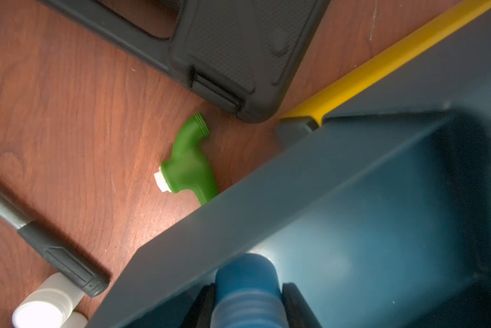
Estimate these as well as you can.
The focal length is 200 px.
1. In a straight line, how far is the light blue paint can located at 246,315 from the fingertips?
Roughly 31 millimetres.
